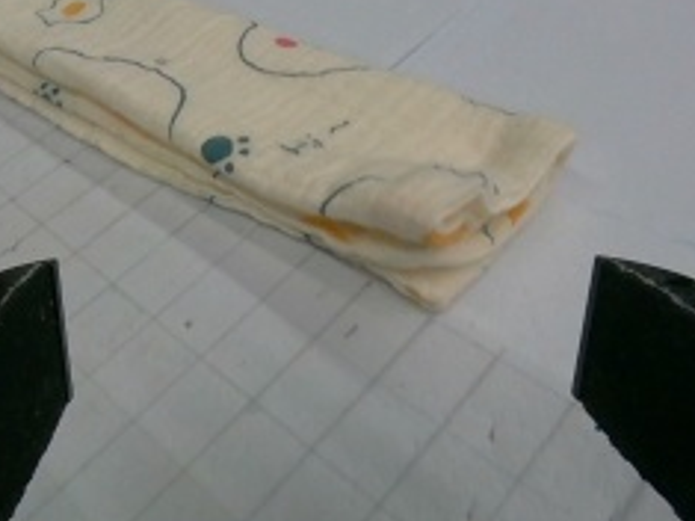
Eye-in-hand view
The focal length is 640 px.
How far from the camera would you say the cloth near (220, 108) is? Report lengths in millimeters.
Approximately 197 millimeters
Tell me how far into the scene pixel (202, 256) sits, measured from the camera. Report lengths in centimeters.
Approximately 18.7 centimeters
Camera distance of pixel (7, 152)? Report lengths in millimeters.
Approximately 219 millimeters
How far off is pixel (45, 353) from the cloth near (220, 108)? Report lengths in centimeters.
Approximately 12.2 centimeters
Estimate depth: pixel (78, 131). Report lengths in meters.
Approximately 0.220 meters
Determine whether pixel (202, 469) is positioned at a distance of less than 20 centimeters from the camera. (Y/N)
Y
